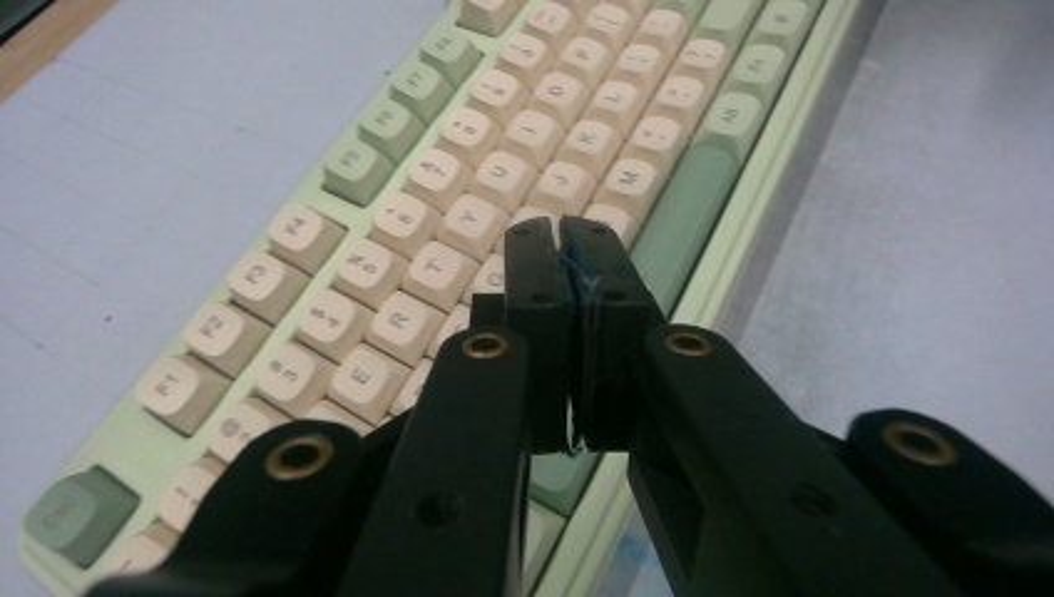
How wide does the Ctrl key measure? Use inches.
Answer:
0.8 inches
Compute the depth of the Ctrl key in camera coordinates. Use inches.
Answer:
It's about 5.3 inches away.
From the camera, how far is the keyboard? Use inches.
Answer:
The camera is 6.9 inches from the keyboard.
